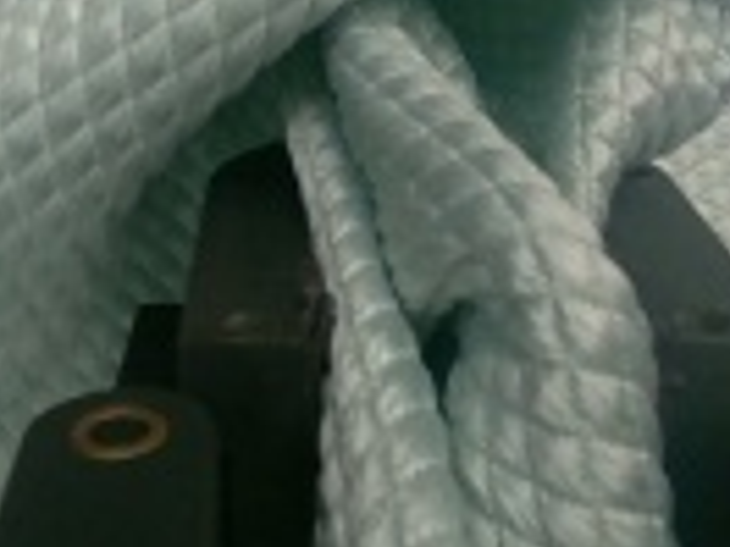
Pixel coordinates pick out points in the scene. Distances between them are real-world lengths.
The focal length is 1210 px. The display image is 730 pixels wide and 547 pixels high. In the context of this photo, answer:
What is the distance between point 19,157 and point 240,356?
2.7 cm

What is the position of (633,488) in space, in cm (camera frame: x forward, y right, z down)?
(7.1, 1.5, 1.2)

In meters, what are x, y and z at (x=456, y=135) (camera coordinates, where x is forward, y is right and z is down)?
(0.079, 0.006, -0.009)

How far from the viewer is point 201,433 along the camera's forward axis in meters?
0.068

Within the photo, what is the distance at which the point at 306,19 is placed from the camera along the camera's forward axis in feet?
0.278

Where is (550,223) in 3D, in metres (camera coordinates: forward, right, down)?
(0.074, 0.011, -0.003)

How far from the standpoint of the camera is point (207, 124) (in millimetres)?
92

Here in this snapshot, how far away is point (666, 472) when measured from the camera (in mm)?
74

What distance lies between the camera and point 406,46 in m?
0.084

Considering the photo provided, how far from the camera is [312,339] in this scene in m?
0.073

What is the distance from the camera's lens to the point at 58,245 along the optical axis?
0.092 metres

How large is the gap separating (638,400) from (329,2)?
0.114ft

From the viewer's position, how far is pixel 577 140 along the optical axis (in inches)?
3.51

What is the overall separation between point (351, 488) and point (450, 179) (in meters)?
0.021

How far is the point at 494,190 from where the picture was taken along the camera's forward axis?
3.00 inches

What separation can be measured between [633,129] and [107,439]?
4.6 centimetres

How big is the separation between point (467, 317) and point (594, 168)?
18 mm
